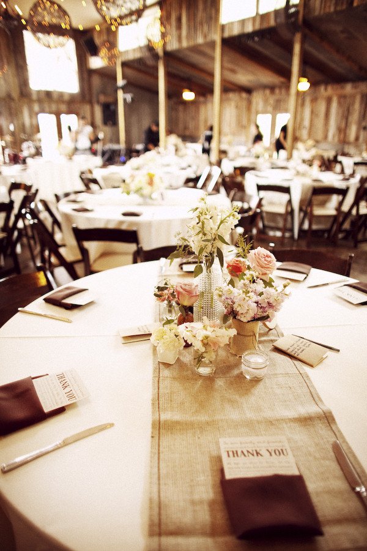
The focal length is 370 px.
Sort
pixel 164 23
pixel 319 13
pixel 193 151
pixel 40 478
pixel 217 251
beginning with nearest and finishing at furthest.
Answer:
pixel 40 478
pixel 217 251
pixel 164 23
pixel 319 13
pixel 193 151

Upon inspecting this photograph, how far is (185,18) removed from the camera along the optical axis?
32.0 ft

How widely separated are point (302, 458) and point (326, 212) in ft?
16.3

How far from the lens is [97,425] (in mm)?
969

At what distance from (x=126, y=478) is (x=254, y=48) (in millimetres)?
11154

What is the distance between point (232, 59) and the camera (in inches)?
432

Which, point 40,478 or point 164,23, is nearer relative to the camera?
point 40,478

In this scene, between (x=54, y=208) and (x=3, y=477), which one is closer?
(x=3, y=477)

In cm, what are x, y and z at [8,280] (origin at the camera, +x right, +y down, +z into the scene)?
(-92, 2, 197)

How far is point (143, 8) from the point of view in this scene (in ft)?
13.1

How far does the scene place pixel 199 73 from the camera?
13.0 m

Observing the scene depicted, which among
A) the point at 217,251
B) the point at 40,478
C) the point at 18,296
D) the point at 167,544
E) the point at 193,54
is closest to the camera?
the point at 167,544

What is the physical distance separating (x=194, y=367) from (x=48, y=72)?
15169 mm

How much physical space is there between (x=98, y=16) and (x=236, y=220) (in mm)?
14309

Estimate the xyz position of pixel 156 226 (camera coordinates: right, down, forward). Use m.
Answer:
(-0.24, -0.43, 3.30)

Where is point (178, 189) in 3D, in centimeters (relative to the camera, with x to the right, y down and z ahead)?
(-6, -109, 477)

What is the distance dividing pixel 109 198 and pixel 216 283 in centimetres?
302

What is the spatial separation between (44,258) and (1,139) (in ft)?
34.8

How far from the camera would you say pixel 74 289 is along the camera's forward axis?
1.73 metres

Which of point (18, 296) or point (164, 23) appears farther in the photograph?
point (164, 23)

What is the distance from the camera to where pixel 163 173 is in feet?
21.6

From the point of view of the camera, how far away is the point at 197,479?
32.2 inches

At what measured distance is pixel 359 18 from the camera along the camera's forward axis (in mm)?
7078
